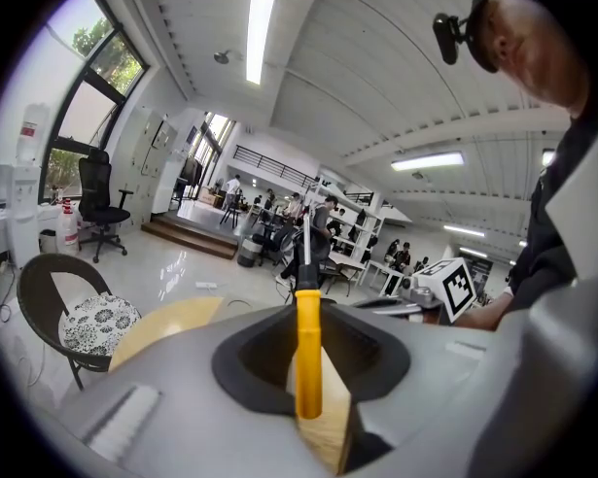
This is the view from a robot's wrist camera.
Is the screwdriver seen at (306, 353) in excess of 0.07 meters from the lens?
yes

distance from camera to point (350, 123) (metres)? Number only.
1.96

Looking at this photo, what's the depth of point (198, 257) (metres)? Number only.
2.07

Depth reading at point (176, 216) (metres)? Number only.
2.67

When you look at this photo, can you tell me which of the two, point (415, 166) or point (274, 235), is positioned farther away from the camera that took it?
point (274, 235)

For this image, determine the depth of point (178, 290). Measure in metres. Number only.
1.26

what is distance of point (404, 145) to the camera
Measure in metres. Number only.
1.67

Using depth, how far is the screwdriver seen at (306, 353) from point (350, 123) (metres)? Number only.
2.85

